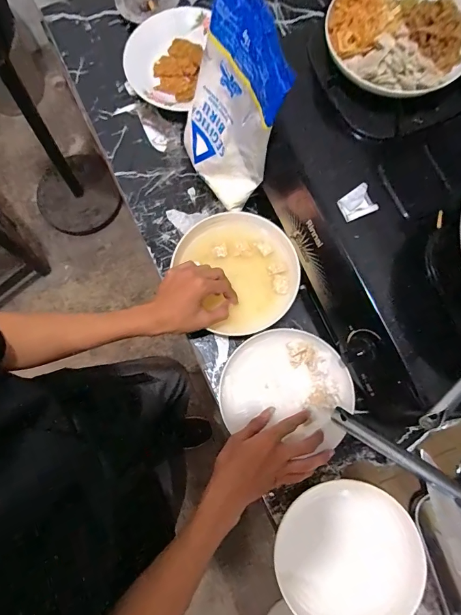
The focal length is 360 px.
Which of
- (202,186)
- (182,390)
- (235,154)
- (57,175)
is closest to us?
(235,154)

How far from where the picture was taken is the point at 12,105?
53.37 inches

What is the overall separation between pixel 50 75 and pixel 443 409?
184.7cm

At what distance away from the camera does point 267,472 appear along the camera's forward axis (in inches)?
17.30

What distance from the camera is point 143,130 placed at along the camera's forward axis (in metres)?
0.648

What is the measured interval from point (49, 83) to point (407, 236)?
1.632 m

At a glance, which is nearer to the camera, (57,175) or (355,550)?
(355,550)

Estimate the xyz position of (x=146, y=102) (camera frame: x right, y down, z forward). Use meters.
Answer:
(-0.147, -0.352, 0.653)

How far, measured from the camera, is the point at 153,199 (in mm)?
615

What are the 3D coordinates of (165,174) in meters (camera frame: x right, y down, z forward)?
(-0.111, -0.222, 0.629)

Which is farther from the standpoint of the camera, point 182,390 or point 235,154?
point 182,390

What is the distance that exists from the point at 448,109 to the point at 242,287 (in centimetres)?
36.1

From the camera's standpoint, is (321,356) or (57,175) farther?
(57,175)

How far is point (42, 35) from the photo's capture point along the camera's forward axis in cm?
139.3

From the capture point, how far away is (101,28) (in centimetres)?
69.0

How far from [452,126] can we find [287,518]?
22.12 inches

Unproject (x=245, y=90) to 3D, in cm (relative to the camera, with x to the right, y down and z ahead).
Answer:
(1.7, -26.2, 46.6)

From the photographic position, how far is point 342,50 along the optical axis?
1.626ft

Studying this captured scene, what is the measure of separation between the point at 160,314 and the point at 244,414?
0.632 feet

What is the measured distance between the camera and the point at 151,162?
24.84 inches

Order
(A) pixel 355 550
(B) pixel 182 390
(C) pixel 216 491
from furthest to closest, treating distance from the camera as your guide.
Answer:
(B) pixel 182 390
(A) pixel 355 550
(C) pixel 216 491

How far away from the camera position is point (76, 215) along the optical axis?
1.406 metres

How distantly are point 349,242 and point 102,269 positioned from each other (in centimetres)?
107.3
